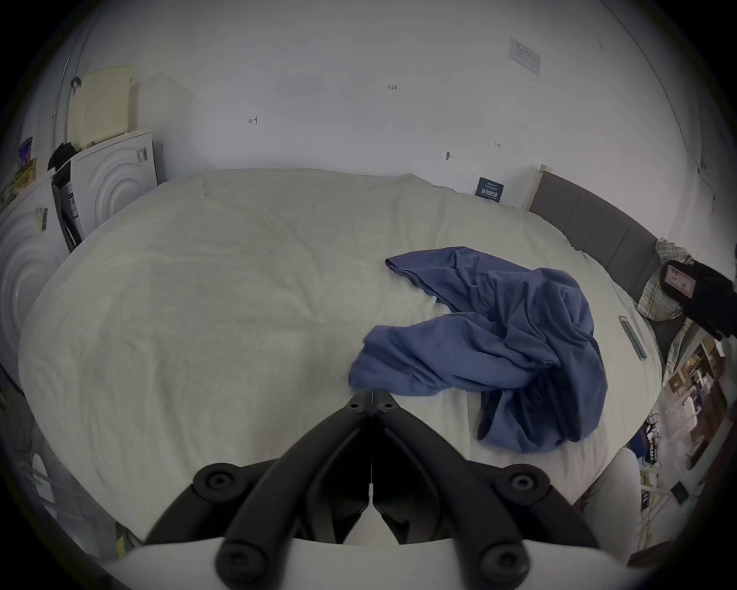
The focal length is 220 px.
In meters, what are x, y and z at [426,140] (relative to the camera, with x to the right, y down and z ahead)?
(0.279, -0.753, 0.869)

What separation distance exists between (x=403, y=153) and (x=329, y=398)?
1092 mm

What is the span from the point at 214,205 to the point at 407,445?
611 mm

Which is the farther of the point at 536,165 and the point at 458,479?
the point at 536,165

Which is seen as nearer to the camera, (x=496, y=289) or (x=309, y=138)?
(x=496, y=289)

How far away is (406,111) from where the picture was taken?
30.40 inches

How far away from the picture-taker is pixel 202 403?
14.4 cm

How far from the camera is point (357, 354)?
8.42 inches

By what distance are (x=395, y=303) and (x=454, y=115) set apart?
1.09 meters

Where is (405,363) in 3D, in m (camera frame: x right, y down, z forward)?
(0.032, 0.059, 0.181)

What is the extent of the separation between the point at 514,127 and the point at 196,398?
1512 mm

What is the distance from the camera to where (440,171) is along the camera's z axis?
972 mm

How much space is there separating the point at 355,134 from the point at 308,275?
2.987 feet

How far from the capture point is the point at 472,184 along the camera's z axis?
1.01 metres

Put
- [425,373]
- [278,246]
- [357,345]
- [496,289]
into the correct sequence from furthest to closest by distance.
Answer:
[278,246] > [496,289] > [357,345] > [425,373]

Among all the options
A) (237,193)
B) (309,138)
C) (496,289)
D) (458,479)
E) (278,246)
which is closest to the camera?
(458,479)

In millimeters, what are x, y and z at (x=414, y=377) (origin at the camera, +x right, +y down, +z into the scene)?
(40, 72, 181)

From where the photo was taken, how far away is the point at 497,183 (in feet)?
3.28

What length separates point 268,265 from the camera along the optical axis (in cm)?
29.4

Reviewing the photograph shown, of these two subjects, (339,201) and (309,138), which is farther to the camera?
(309,138)

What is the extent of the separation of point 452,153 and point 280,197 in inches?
35.56

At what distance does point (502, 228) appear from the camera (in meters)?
0.61

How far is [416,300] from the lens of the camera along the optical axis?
0.29 m
